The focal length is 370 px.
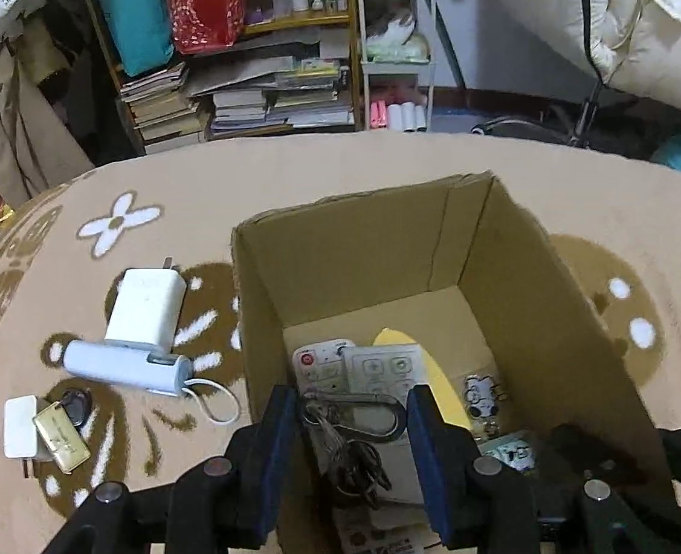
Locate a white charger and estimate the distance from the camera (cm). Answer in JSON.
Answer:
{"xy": [145, 306], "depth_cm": 25.2}

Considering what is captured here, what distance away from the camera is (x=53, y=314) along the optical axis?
0.28m

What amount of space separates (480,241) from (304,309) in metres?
0.12

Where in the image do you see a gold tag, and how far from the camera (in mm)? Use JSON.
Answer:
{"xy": [60, 438], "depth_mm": 204}

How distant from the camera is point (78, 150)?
865 millimetres

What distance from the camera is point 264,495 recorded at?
0.231 feet

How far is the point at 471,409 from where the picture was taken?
21.9 centimetres

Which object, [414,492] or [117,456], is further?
[117,456]

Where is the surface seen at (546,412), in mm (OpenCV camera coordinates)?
(119, 77, 181)

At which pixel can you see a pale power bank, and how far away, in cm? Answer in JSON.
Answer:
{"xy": [124, 368], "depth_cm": 22.8}

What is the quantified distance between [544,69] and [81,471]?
1.59 metres

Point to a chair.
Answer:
(658, 26)

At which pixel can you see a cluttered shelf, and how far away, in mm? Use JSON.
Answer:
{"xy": [235, 26], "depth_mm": 730}

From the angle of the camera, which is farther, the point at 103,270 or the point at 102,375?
the point at 103,270

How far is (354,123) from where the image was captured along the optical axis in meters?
1.05

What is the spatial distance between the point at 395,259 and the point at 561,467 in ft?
0.51

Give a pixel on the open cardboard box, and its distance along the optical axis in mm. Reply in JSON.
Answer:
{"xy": [538, 280], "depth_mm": 172}

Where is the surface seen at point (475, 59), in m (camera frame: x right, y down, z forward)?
(0.470, -0.784, 1.107)

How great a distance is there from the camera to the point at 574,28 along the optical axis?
1.587 ft

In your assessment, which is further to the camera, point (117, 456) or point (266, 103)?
point (266, 103)

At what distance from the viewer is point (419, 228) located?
0.692 ft

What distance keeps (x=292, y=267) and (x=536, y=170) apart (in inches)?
12.50

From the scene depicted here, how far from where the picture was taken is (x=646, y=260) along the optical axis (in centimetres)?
28.0
